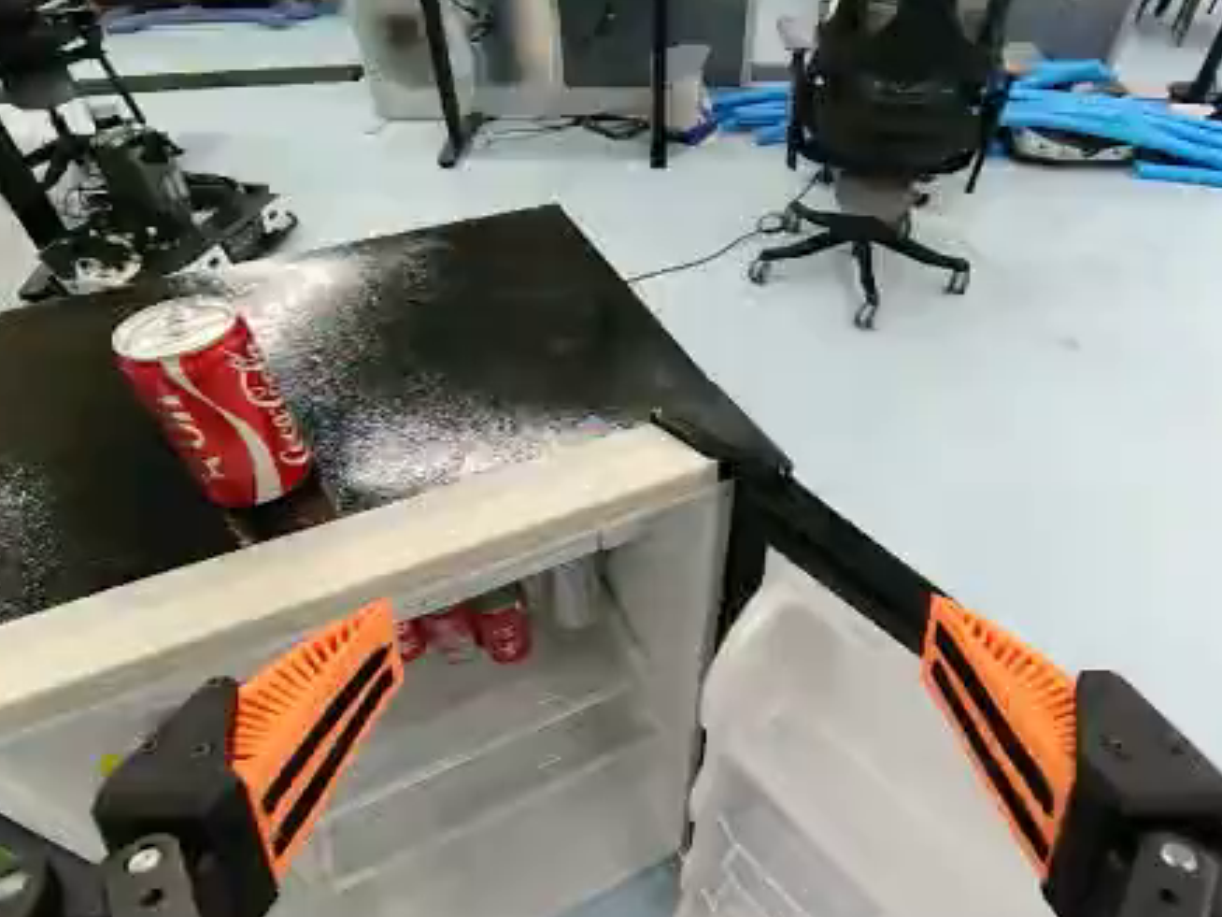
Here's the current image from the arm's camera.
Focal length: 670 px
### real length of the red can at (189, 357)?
11.3 centimeters

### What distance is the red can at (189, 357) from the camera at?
31.0 centimeters

